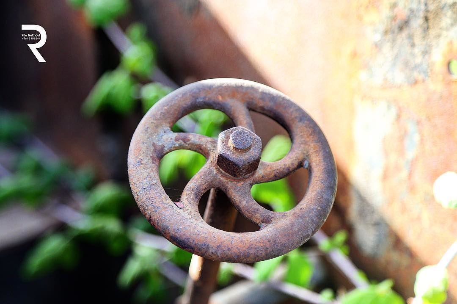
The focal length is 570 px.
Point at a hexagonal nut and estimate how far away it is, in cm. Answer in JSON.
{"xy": [238, 151], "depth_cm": 30.2}
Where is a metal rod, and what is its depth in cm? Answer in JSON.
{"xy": [201, 264], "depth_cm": 36.2}
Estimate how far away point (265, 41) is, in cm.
48.1
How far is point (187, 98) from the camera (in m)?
0.323
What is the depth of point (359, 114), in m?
0.425
